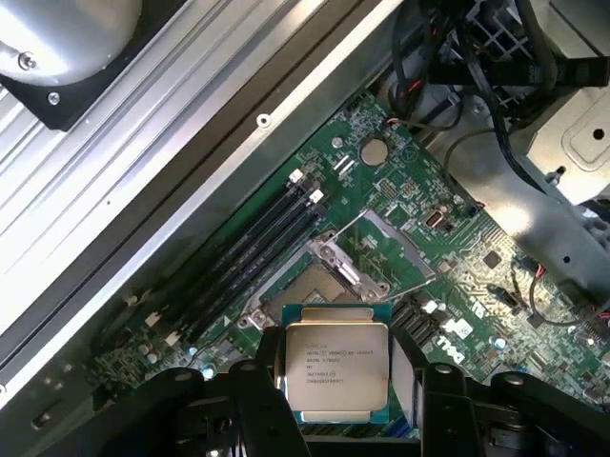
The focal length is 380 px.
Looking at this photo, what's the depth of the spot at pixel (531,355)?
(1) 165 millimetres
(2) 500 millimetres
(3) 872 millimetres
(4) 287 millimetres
(4) 287 millimetres
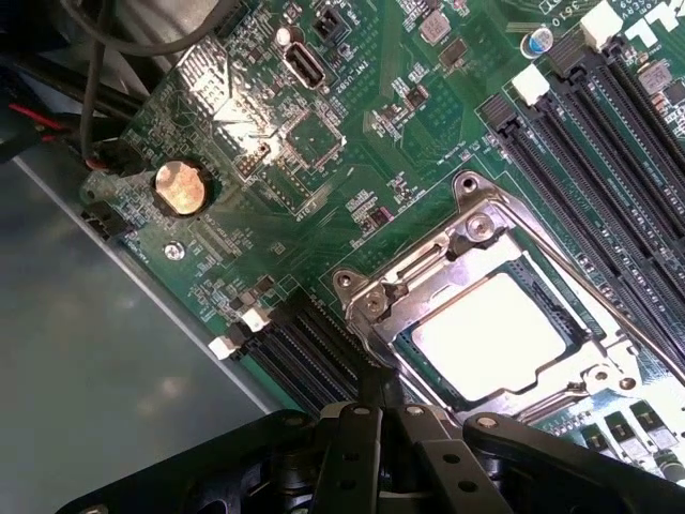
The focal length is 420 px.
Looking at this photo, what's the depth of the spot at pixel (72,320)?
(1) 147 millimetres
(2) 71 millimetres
(1) 147 millimetres
